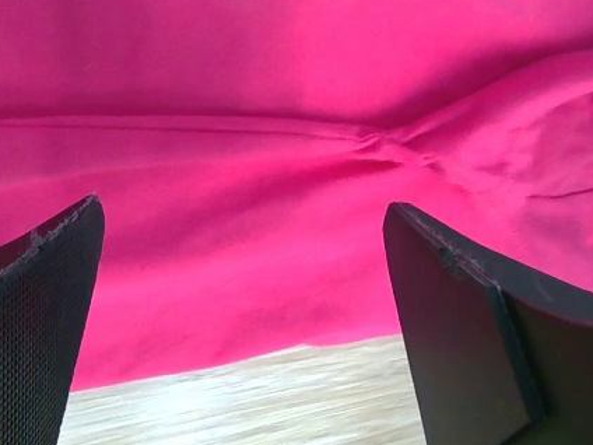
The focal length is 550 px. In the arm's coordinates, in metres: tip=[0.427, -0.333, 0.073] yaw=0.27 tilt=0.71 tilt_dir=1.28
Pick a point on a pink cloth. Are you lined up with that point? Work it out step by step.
Pink cloth: at (256, 69)
Spot straight below the gripper: (191, 158)
Gap right in the image: about 0.025 m
Gap up in the image: about 0.029 m
Image right, in the arm's axes = (cos(yaw), sin(yaw)) = (cos(0.27), sin(0.27)) = (0.964, 0.267)
Image up, in the arm's axes = (-sin(yaw), cos(yaw)) = (-0.267, 0.964)
Move = gap right * image right + gap up * image up = 0.025 * (0.964, 0.267) + 0.029 * (-0.267, 0.964) = (0.016, 0.035) m
Goal = tip + move = (0.427, -0.333) + (0.016, 0.035) = (0.443, -0.298) m
Distance to move = sqrt(0.016^2 + 0.035^2) = 0.038 m
Lined up (within 0.02 m)? 0.038 >= 0.02, so no
